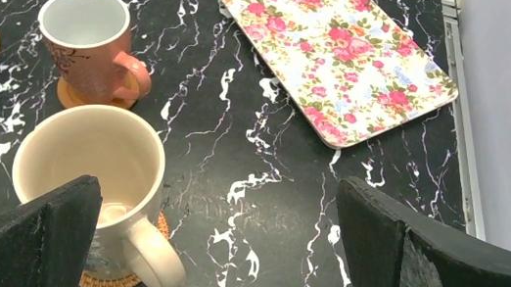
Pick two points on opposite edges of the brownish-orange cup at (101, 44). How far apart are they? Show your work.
Real size ≈ 7.2 cm
Opposite edges: (55, 60), (130, 36)
Size in pixels = sqrt((130 - 55)^2 + (60 - 36)^2) = 79 px
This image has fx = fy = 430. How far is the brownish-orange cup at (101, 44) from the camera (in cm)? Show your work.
Depth = focal length * real size / size in pixels = 430 * 7.2 / 79 = 39.2 cm
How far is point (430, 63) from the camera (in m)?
0.563
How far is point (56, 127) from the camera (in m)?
0.284
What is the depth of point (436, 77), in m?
0.559
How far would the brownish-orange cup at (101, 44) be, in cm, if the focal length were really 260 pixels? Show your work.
Depth = focal length * real size / size in pixels = 260 * 7.2 / 79 = 23.7 cm
